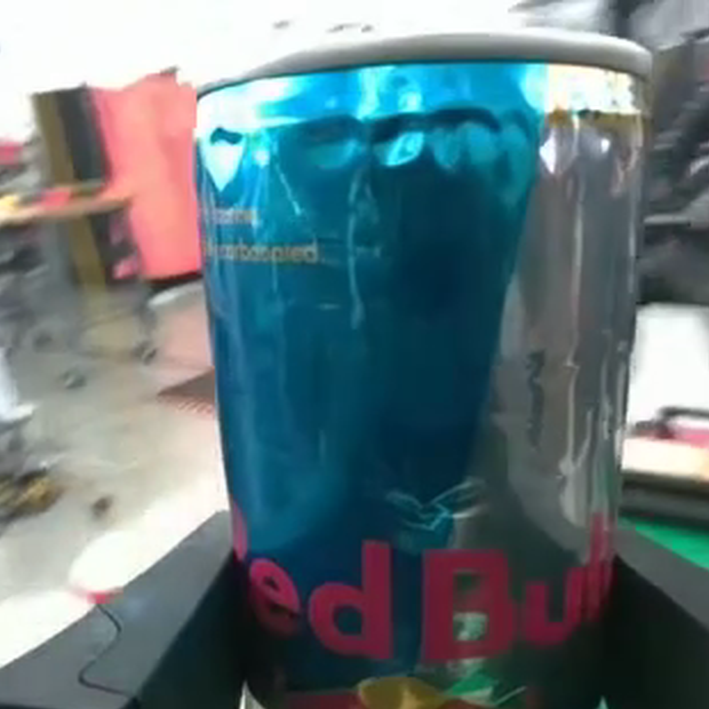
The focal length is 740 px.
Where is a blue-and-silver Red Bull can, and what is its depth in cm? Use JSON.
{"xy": [417, 161], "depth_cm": 6.4}
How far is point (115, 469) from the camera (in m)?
2.98
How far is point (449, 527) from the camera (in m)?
0.07
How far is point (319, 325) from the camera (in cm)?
7.0
